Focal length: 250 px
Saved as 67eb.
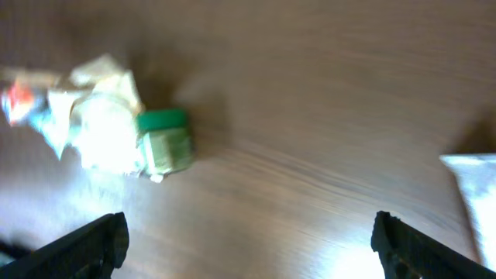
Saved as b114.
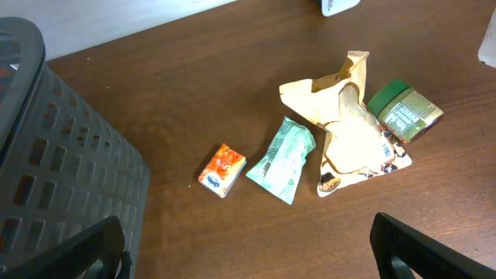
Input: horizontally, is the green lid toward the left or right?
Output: right
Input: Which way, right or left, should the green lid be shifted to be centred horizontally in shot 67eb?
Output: right
